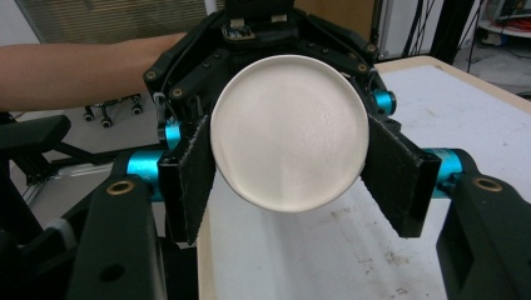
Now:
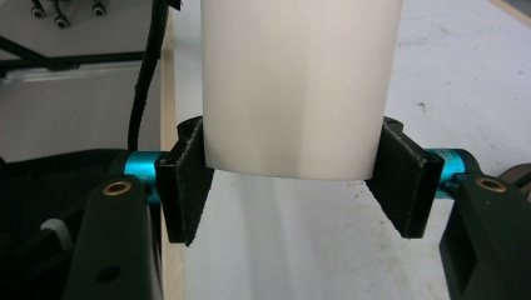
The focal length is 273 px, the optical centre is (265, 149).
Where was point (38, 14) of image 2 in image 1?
[88, 118]
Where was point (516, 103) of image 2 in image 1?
[505, 173]
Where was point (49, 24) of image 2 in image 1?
[96, 125]
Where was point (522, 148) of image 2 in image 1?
hidden
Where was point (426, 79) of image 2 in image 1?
hidden
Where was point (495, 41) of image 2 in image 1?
[477, 118]
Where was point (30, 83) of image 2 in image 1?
[77, 177]
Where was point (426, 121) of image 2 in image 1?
hidden
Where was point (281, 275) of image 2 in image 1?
out of view
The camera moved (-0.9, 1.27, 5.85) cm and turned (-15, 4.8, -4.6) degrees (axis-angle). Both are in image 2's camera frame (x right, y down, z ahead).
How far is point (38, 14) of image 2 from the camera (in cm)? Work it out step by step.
In image 1: (88, 118)
Lens distortion: small
With the camera's turn undone = (88, 118) rotated by (15, -4.8, 4.6) degrees = (44, 19)
Shift in x = 44 − 38 = 6 px, too small to triangulate
Depth by eye ≈ 164.0 cm
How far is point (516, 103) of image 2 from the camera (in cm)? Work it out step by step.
In image 1: (505, 173)
Lens distortion: small
With the camera's turn undone = (505, 173) rotated by (15, -4.8, 4.6) degrees = (468, 119)
Shift in x = 468 − 516 = -48 px
Pixels from centre = 468 − 265 = 203 px
Depth = (focal length × move right − pixels from centre × move ahead) / shift = (273 × (-0.9) − 203 × 5.85) / (-48) = (-245.7 − 1187.55) / (-48) = -1433.25 / (-48) = 29.9 cm
